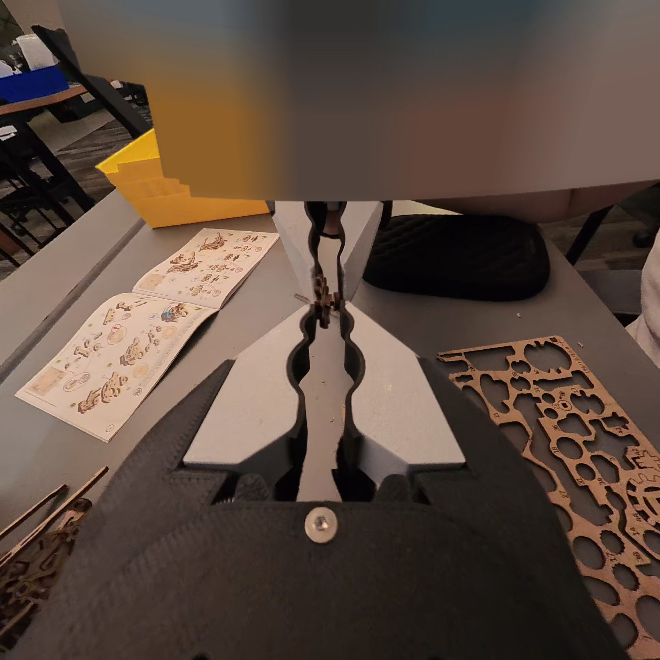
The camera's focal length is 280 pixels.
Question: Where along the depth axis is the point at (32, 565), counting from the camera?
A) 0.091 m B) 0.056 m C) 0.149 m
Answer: C

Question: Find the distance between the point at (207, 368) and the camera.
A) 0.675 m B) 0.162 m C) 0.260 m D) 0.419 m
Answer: C

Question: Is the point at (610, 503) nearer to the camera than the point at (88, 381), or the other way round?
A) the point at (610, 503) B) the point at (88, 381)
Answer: A

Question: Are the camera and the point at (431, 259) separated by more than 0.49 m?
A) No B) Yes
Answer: A

